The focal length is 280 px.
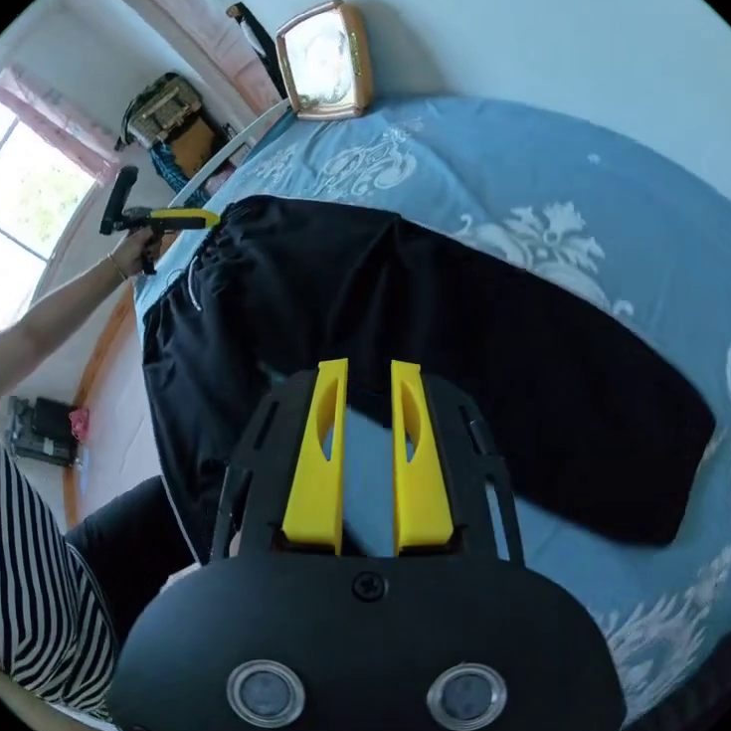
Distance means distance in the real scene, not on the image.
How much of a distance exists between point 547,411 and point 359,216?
1.086ft

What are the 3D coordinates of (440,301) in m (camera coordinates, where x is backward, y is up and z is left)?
(-0.265, 0.063, -0.073)

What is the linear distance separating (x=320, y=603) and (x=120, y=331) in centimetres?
333.0

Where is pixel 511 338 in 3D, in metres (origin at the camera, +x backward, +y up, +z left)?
(-0.227, 0.024, -0.130)

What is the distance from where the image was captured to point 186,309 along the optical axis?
0.458m

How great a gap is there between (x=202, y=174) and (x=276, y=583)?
976 mm

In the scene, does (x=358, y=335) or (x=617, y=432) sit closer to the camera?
(x=617, y=432)

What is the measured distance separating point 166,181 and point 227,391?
2645mm

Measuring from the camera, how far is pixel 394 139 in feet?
1.367

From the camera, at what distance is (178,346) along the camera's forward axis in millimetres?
426

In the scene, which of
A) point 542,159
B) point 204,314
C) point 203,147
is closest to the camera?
point 542,159

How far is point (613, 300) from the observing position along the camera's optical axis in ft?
0.648

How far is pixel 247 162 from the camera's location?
690 millimetres

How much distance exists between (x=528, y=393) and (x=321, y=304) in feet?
0.801

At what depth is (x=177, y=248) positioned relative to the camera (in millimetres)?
659

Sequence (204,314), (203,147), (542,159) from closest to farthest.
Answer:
(542,159) < (204,314) < (203,147)

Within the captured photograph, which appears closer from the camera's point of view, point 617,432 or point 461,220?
point 617,432

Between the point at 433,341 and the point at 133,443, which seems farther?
the point at 133,443

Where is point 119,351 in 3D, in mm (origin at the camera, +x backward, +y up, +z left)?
(-2032, 144, 2331)

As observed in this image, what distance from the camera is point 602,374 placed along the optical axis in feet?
0.603

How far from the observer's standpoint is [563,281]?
22.5 centimetres

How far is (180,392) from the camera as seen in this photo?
0.385 meters

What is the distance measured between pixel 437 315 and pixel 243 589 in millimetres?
256
